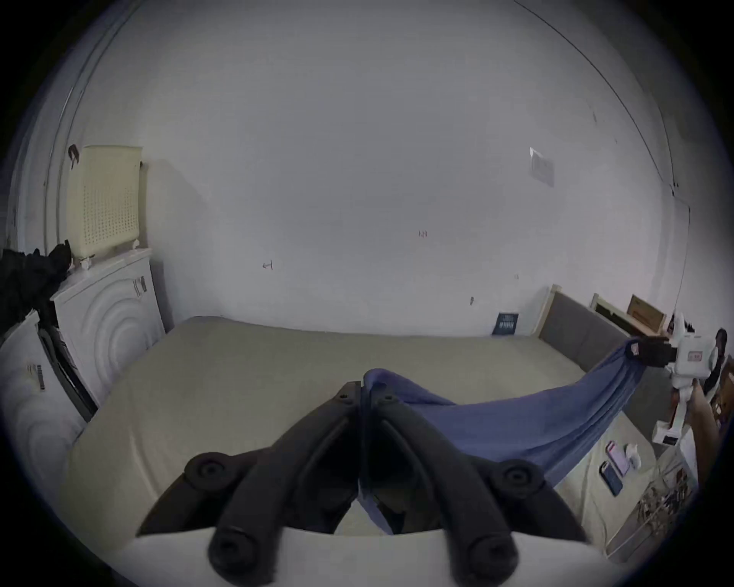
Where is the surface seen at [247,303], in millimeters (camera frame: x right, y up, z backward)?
(-544, -40, -890)

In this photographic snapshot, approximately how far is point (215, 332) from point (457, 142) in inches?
51.29

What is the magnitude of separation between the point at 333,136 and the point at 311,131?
8.8cm

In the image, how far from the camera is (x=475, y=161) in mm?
766

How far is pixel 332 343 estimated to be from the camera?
86.2 cm

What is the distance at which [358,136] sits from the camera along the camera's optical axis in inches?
27.17

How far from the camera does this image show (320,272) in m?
0.88

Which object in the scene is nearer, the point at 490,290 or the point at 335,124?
the point at 335,124

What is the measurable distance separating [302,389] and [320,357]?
17.7 centimetres

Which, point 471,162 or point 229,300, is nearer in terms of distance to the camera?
point 471,162

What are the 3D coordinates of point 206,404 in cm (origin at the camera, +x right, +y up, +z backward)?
(-44.7, -30.5, -44.4)

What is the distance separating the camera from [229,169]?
2.190 ft

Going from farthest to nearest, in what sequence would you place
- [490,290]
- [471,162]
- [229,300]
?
[490,290], [229,300], [471,162]

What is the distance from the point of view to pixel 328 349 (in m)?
0.81

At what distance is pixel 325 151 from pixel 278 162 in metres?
0.19

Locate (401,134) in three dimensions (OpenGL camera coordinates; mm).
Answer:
(136, 633, -701)

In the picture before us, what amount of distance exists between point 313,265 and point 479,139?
94.0 cm

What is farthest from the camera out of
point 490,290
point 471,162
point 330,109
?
point 490,290

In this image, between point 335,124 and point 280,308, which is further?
point 280,308

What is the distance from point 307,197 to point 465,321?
0.96m

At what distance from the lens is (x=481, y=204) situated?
0.84 meters

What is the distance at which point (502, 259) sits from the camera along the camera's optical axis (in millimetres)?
960

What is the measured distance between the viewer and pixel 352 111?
2.112ft
